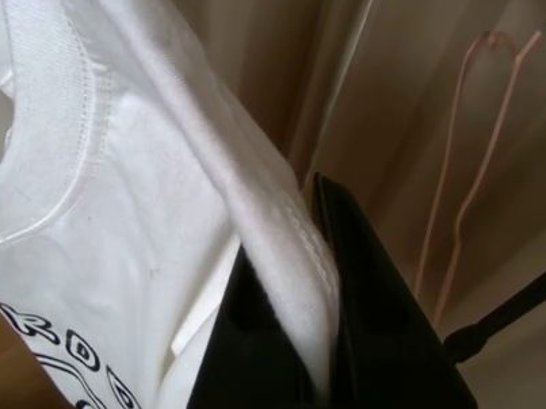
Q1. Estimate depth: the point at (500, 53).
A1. Depth: 56.9 cm.

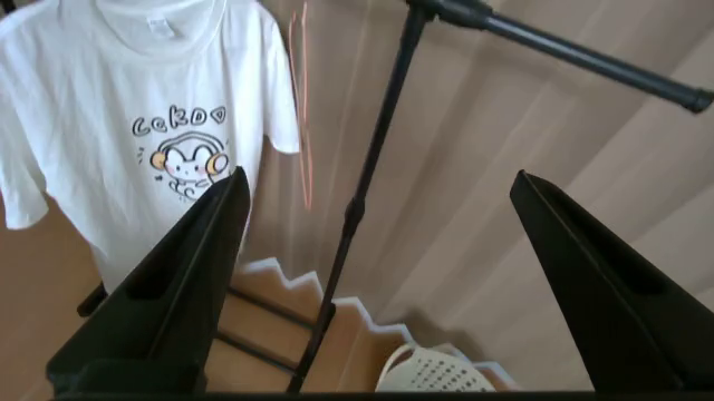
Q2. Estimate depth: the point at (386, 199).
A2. Depth: 97.4 cm.

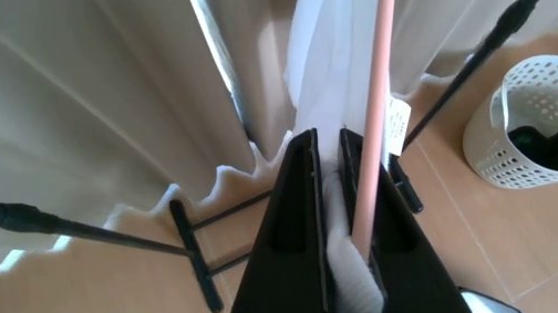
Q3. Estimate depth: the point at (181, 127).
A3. Depth: 93.7 cm.

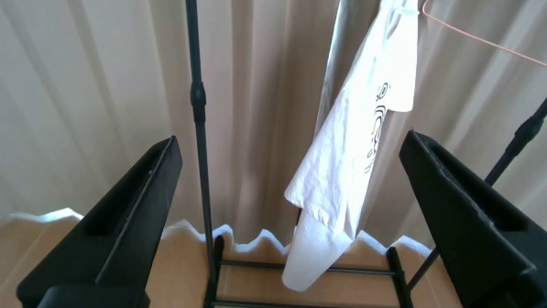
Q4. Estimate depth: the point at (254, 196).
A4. Depth: 116.6 cm.

